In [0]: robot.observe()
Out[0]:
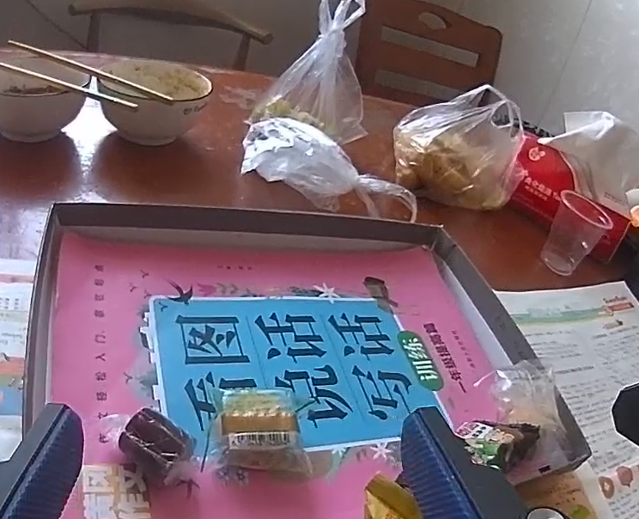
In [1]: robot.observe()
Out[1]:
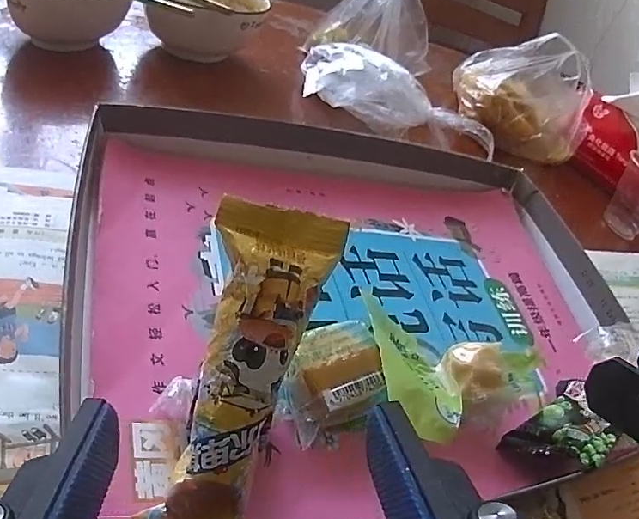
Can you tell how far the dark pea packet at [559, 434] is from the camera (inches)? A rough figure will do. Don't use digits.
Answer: Eight inches
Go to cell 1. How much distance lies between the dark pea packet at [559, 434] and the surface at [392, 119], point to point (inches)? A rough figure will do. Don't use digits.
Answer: Eleven inches
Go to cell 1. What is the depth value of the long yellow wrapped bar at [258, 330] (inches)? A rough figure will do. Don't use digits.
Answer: Six inches
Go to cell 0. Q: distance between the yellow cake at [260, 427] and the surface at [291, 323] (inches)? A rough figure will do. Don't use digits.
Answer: Four inches
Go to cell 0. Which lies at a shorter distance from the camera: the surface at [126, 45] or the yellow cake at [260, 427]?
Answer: The yellow cake at [260, 427]
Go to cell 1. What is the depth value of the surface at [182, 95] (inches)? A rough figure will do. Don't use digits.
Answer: Fifteen inches
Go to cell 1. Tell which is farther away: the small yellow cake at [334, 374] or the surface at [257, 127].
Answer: The surface at [257, 127]
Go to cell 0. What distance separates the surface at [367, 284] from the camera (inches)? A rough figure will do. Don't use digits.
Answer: Fifteen inches
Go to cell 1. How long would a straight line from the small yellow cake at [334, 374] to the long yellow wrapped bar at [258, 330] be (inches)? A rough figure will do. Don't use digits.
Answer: Two inches
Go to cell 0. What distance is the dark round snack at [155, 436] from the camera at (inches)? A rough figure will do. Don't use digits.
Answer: Eight inches
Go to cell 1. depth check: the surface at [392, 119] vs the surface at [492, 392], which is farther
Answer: The surface at [392, 119]
